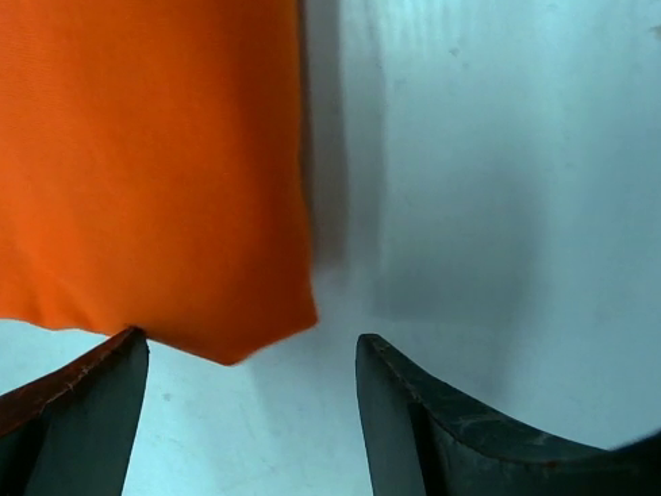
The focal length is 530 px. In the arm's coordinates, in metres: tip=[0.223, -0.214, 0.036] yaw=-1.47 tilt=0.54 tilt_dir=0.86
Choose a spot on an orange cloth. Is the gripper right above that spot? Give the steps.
Orange cloth: at (72, 125)
Where the gripper would land: (249, 344)
Offset right in the picture ≈ -0.035 m
Offset up in the picture ≈ 0.062 m
Picture right, in the arm's axes = (cos(yaw), sin(yaw)) = (cos(-1.47), sin(-1.47)) = (0.101, -0.995)
Picture up, in the arm's axes = (-sin(yaw), cos(yaw)) = (0.995, 0.101)
Move = offset right · picture right + offset up · picture up = -0.035 · (0.101, -0.995) + 0.062 · (0.995, 0.101) = (0.058, 0.041) m
Goal = tip + move = (0.223, -0.214) + (0.058, 0.041) = (0.281, -0.173) m
Distance to move = √(0.058² + 0.041²) = 0.071 m
Lined up (within 0.02 m)? 0.071 ≥ 0.02, so no
